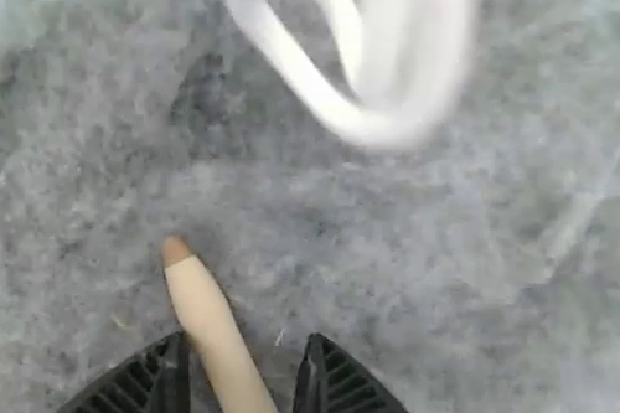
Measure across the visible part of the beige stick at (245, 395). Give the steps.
True size ≈ 1.1 cm
Edge pixels: (221, 406), (265, 386)
Size in the image = √((265 − 221)² + (406 − 386)²) = 48 px
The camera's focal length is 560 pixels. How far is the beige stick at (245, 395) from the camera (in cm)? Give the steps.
Distance from the camera = focal length × true size / size in the image = 560 × 1.1 / 48 = 12.8 cm
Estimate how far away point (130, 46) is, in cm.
12.1
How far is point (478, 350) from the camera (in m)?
0.126
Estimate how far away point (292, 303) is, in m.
0.125
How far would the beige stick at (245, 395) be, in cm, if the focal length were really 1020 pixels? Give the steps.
Distance from the camera = focal length × true size / size in the image = 1020 × 1.1 / 48 = 23.4 cm
